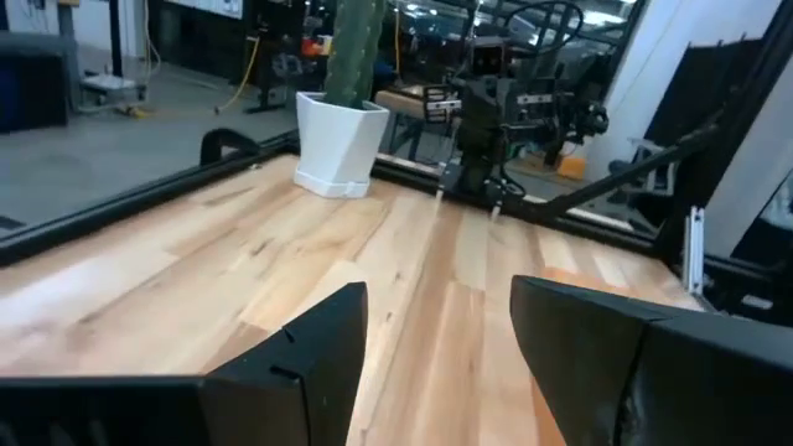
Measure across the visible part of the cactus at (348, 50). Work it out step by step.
True span ≈ 6.6 cm
Opposite edges: (331, 48), (376, 55)
Apparent span = sqrt((376 - 331)^2 + (55 - 48)^2) = 46 px
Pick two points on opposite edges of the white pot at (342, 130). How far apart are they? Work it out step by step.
True span ≈ 14.4 cm
Opposite edges: (324, 196), (342, 106)
Apparent span = sqrt((342 - 324)^2 + (196 - 106)^2) = 92 px
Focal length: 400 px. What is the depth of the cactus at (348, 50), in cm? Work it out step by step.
Distance = focal length * true span / apparent span = 400 * 6.6 / 46 = 57.4 cm
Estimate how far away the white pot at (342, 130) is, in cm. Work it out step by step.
Distance = focal length * true span / apparent span = 400 * 14.4 / 92 = 62.6 cm
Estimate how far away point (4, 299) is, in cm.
31.5
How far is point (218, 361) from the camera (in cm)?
30.3
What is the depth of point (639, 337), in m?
0.06
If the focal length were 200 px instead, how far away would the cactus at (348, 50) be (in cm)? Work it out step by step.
Distance = focal length * true span / apparent span = 200 * 6.6 / 46 = 28.7 cm
